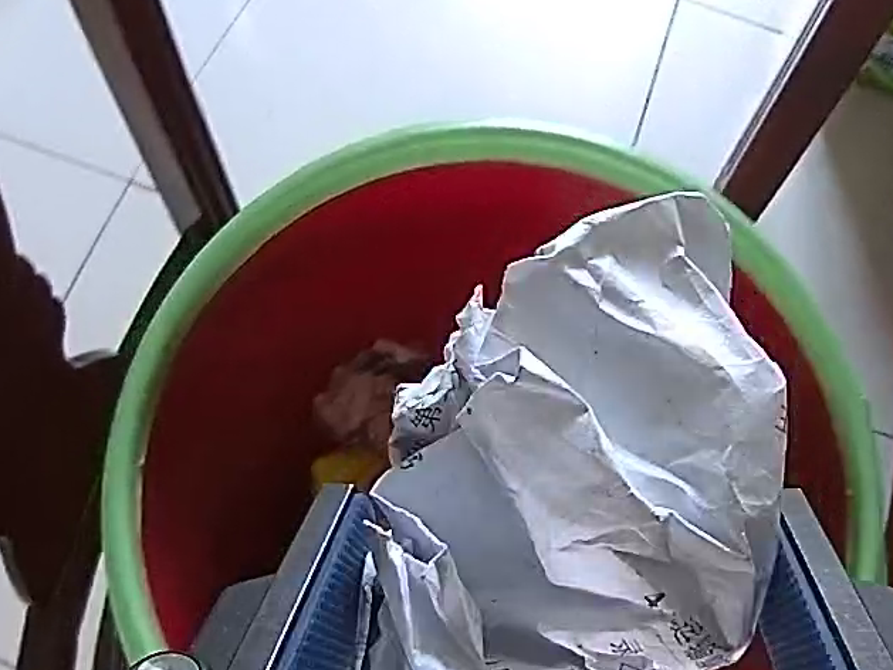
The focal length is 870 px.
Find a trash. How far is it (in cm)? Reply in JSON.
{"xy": [574, 538], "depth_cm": 9.7}
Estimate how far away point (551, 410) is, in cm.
9.9
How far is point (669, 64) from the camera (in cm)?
121.1
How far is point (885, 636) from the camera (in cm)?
8.3
